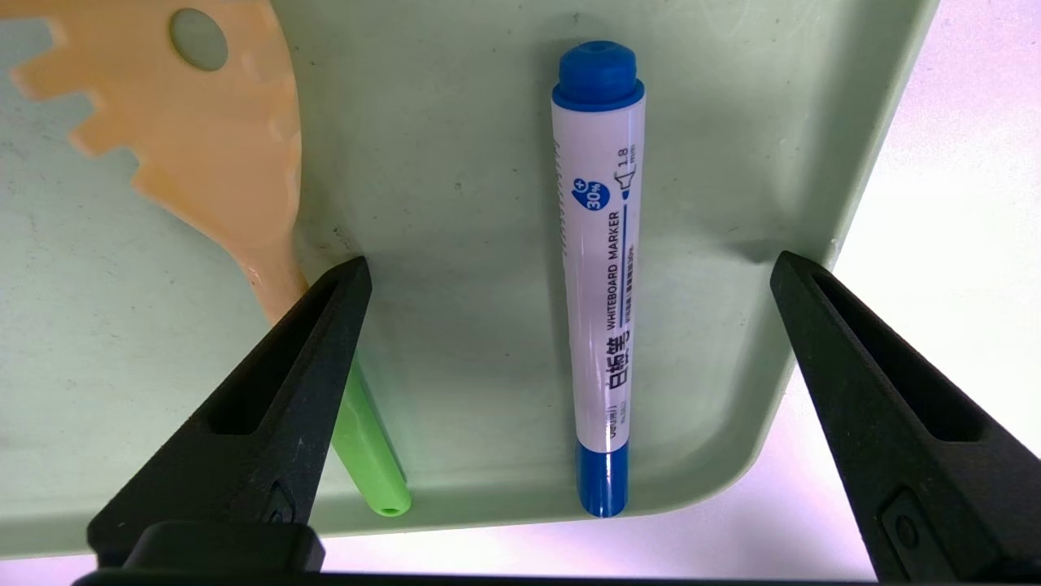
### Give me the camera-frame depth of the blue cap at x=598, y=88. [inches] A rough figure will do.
3

